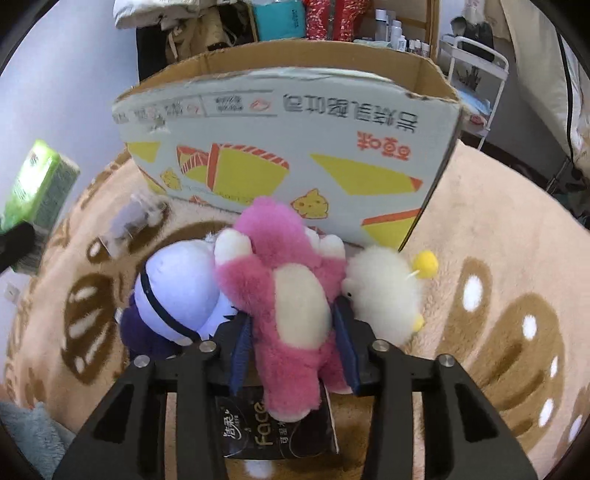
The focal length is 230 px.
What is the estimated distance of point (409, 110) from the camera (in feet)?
0.222

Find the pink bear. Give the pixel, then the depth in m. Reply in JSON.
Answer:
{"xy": [291, 306], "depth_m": 0.097}

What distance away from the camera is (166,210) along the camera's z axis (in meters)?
0.193

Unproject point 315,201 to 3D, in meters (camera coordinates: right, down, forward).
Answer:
(0.013, -0.026, 0.133)

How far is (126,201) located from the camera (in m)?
0.209

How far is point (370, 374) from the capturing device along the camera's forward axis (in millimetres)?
64

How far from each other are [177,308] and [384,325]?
107mm

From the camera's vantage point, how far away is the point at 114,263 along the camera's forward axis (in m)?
0.168

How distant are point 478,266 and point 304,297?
148 millimetres

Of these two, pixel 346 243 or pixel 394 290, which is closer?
pixel 394 290

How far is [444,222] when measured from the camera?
6.37 inches

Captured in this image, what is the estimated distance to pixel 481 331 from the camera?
0.114 m

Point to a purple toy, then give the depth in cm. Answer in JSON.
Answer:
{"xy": [177, 295], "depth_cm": 11.0}

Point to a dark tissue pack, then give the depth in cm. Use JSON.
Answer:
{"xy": [280, 432], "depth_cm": 8.7}

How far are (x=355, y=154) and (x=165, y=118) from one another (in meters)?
0.116

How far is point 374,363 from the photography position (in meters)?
0.069

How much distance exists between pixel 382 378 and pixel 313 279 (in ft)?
0.187

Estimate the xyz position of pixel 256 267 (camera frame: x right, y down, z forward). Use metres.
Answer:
(-0.017, 0.010, 0.100)

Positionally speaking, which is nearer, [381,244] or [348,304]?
[348,304]

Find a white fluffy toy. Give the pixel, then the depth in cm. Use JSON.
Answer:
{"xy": [384, 291], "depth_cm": 10.2}

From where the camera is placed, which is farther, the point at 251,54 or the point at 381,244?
the point at 251,54
